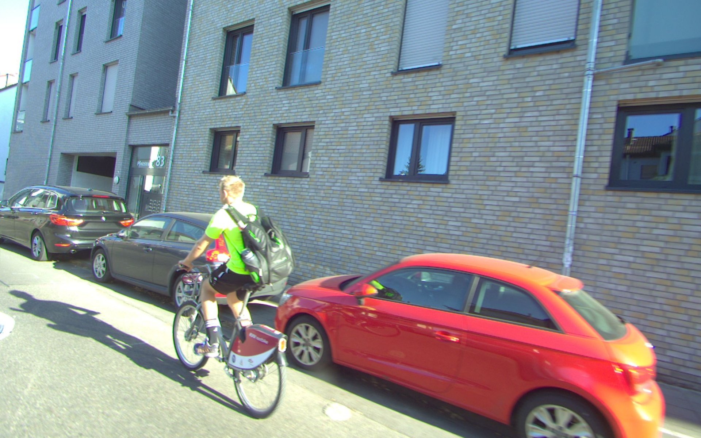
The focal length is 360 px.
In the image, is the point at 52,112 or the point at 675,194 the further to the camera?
the point at 52,112

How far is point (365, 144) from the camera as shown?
298 inches

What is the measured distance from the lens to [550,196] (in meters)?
5.64

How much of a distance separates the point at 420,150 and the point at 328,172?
2097 mm

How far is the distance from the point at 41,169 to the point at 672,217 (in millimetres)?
23037

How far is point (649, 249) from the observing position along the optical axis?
16.3 feet

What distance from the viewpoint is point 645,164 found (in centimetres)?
836

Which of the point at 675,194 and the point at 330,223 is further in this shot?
the point at 330,223

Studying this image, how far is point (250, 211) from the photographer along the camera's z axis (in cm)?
283

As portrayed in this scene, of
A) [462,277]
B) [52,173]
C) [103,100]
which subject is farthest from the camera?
[52,173]

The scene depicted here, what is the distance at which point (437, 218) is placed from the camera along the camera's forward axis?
21.6ft

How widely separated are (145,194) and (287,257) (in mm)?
12163

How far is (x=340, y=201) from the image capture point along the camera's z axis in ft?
25.6

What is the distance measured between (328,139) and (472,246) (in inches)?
155

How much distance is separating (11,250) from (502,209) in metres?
11.1

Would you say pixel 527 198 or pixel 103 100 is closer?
pixel 527 198

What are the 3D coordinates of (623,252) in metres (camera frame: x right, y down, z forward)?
(3.82, 0.32, 5.08)

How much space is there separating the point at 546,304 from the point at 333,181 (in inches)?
220

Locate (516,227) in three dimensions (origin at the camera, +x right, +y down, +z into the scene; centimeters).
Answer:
(266, -2, 584)

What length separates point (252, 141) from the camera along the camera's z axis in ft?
31.1

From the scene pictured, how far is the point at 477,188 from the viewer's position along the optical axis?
20.6ft

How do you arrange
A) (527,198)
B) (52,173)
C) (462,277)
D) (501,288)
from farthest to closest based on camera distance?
(52,173), (527,198), (462,277), (501,288)

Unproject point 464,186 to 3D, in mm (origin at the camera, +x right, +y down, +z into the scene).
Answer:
(2001, -718, 6383)
